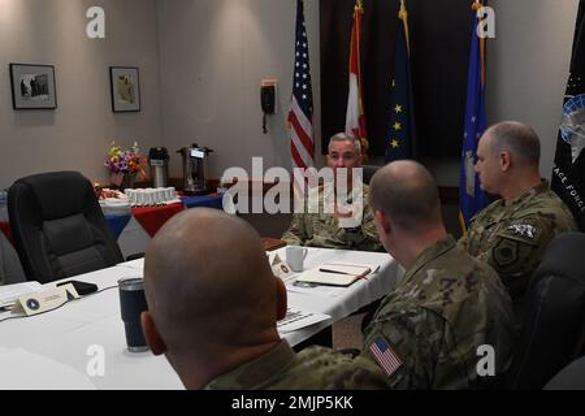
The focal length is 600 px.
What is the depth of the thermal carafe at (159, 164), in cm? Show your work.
Edge pixels: (158, 146), (158, 187)
Real size ≈ 36.2 cm
Size in the image = 187 − 146 = 41 px
Depth = focal length × real size / size in the image = 600 × 36.2 / 41 = 529.8 cm
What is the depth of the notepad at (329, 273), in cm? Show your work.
Edge pixels: (300, 274), (365, 276)
Real size ≈ 25.5 cm
Size in the image = √((365 − 300)² + (276 − 274)²) = 65 px
Depth = focal length × real size / size in the image = 600 × 25.5 / 65 = 235.4 cm
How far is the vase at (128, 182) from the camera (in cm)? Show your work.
Edge pixels: (124, 172), (124, 190)
Real size ≈ 14.8 cm
Size in the image = 190 − 172 = 18 px
Depth = focal length × real size / size in the image = 600 × 14.8 / 18 = 493.3 cm
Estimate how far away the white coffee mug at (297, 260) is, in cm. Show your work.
Edge pixels: (296, 246), (296, 272)
Real size ≈ 10.7 cm
Size in the image = 272 − 246 = 26 px
Depth = focal length × real size / size in the image = 600 × 10.7 / 26 = 246.9 cm
